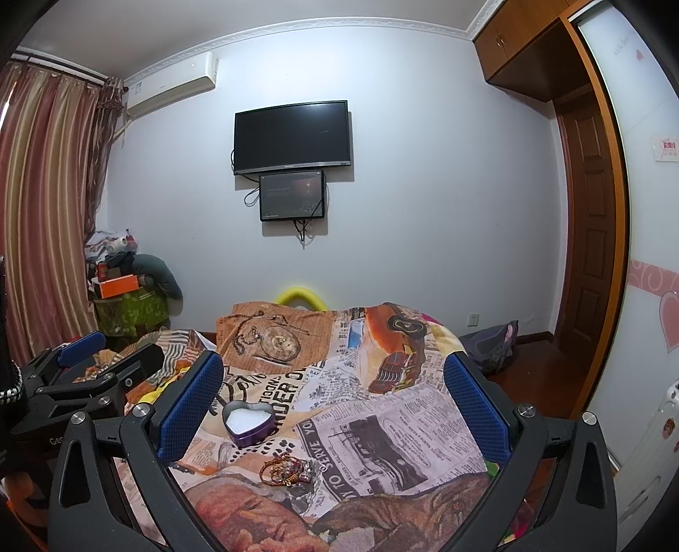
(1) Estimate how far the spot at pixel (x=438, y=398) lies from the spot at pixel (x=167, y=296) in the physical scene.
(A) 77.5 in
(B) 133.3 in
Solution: A
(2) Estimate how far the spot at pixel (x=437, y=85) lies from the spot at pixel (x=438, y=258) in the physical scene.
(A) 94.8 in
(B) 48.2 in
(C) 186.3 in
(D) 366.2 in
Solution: B
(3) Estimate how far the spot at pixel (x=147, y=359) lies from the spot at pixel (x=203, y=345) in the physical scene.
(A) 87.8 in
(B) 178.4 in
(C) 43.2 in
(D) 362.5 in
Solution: C
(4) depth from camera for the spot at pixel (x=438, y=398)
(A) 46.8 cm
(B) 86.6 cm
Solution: A
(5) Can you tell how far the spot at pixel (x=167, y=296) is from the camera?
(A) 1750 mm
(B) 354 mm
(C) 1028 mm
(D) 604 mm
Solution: A
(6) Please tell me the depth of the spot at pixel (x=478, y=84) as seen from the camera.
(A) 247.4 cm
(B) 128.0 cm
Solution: B
